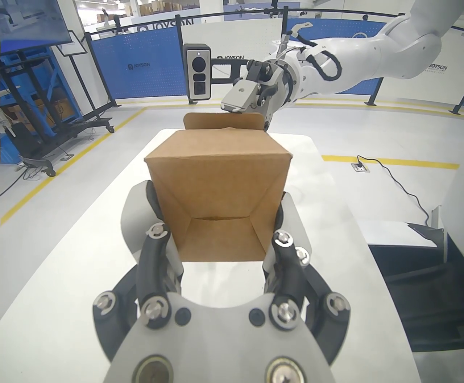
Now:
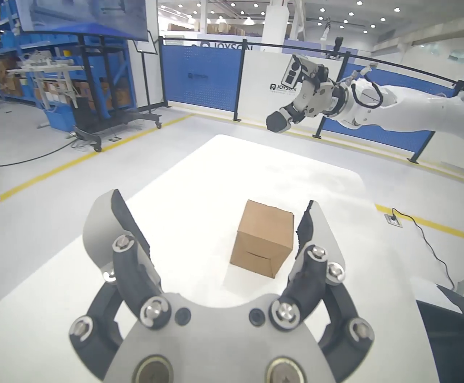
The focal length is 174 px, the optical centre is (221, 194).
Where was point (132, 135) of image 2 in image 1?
[85, 148]
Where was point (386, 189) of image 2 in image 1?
[349, 138]
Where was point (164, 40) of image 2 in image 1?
[92, 35]
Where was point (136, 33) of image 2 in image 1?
[57, 36]
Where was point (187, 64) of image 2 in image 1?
[124, 55]
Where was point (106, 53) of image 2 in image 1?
[29, 68]
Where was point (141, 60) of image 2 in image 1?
[71, 63]
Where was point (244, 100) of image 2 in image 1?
hidden
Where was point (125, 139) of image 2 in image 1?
[78, 155]
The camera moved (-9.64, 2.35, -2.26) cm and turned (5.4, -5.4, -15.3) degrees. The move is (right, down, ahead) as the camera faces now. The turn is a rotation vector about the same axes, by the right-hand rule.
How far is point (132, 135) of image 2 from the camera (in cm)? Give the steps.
Match in image 1: (85, 148)
Lens distortion: too large to triangulate
Estimated depth ≈ 221.8 cm
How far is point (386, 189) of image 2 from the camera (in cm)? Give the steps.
Match in image 1: (349, 138)
Lens distortion: too large to triangulate
Estimated depth ≈ 175.1 cm
